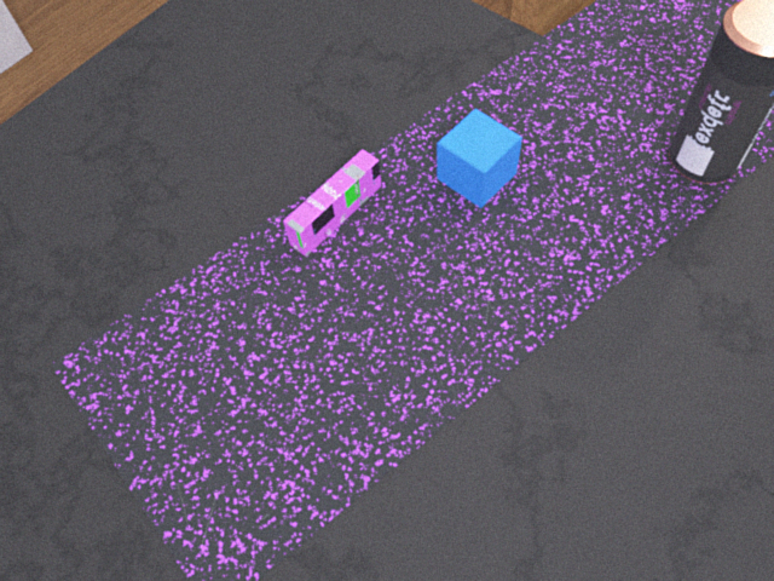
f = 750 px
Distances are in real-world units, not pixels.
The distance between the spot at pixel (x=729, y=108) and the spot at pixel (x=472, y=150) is 17.4 centimetres.
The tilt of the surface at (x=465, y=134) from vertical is 90°.
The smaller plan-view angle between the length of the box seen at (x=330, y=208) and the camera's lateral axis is 49°.
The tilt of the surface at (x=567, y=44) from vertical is 90°.
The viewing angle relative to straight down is 30°.
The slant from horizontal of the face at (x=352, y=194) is 89°.
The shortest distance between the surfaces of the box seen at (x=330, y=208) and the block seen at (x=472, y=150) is 4.4 centimetres.
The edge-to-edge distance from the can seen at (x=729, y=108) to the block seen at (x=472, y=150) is 11.8 centimetres.
